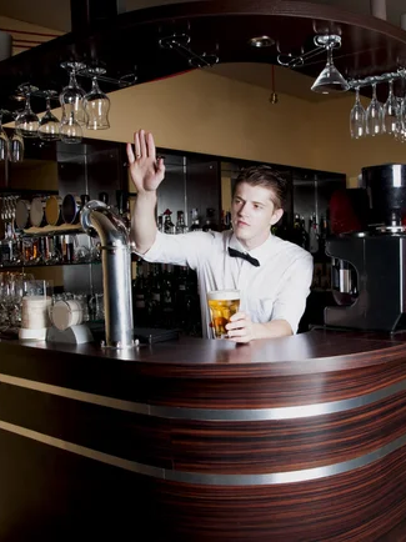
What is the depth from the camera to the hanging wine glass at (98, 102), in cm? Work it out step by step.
Edges: (97, 67), (97, 130)
Actual size across the line of sight ≈ 24.0 cm
Apparent size = 130 − 67 = 63 px
Focal length ≈ 590 px
Distance from the camera = focal length × actual size ÷ apparent size = 590 × 24.0 ÷ 63 = 224.8 cm
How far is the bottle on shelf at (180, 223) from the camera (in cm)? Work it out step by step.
Edges: (178, 210), (182, 233)
Actual size across the line of sight ≈ 17.1 cm
Apparent size = √((182 − 178)² + (233 − 210)²) = 23 px
Distance from the camera = focal length × actual size ÷ apparent size = 590 × 17.1 ÷ 23 = 438.7 cm
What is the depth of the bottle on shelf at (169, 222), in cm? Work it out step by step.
Edges: (166, 208), (169, 233)
Actual size across the line of sight ≈ 18.3 cm
Apparent size = √((169 − 166)² + (233 − 208)²) = 25 px
Distance from the camera = focal length × actual size ÷ apparent size = 590 × 18.3 ÷ 25 = 431.9 cm
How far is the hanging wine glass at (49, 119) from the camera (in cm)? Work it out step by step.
Edges: (49, 89), (49, 141)
Actual size across the line of sight ≈ 21.7 cm
Apparent size = 141 − 89 = 52 px
Distance from the camera = focal length × actual size ÷ apparent size = 590 × 21.7 ÷ 52 = 246.2 cm
